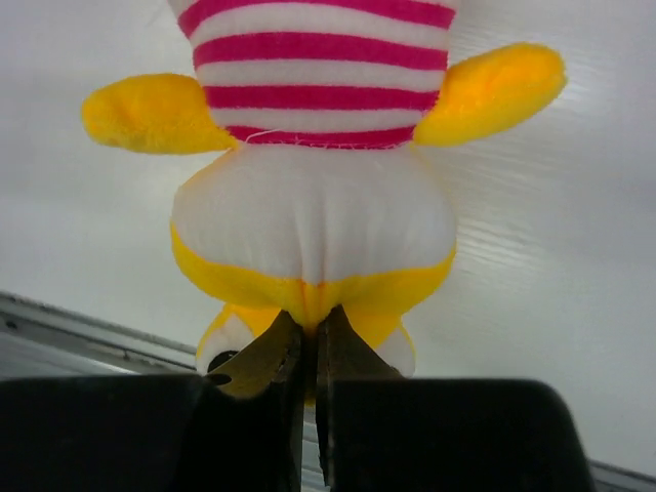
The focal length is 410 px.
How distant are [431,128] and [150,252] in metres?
0.22

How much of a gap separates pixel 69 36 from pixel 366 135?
0.22m

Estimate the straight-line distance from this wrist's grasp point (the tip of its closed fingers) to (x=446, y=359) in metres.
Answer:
0.16

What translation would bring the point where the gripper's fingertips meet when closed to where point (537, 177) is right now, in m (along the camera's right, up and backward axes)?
(0.118, 0.058, -0.070)

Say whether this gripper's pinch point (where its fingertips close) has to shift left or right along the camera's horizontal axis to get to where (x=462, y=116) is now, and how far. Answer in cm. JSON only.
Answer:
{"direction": "right", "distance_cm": 4.9}

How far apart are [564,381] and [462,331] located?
0.07 m

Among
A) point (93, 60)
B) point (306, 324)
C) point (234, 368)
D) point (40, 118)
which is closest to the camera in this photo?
point (234, 368)

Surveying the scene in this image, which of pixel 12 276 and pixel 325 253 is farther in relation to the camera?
pixel 12 276

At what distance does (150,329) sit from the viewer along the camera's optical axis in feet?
1.02

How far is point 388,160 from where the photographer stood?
14.1 cm

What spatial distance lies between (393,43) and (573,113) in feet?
0.45

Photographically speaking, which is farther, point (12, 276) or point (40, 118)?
point (12, 276)

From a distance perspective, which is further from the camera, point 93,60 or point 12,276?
point 12,276

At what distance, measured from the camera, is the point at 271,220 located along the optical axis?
0.426ft

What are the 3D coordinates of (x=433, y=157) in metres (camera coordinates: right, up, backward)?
(0.058, 0.051, -0.226)

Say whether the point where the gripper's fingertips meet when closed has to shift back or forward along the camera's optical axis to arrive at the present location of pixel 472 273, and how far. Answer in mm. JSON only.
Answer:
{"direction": "forward", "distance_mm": 97}

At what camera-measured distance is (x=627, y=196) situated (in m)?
0.21

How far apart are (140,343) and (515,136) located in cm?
30.2

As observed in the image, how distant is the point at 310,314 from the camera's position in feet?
0.38

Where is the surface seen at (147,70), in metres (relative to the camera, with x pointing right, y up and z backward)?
(-0.109, 0.107, -0.239)

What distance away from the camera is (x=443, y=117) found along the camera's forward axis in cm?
13.4

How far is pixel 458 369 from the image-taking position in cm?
27.2

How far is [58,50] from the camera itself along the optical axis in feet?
0.81

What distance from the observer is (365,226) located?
0.444 feet

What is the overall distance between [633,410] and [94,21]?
41.1 centimetres

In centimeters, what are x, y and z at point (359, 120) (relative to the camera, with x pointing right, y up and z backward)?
(0.9, 4.1, -13.0)

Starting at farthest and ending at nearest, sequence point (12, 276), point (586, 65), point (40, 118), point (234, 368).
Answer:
point (12, 276) → point (40, 118) → point (586, 65) → point (234, 368)
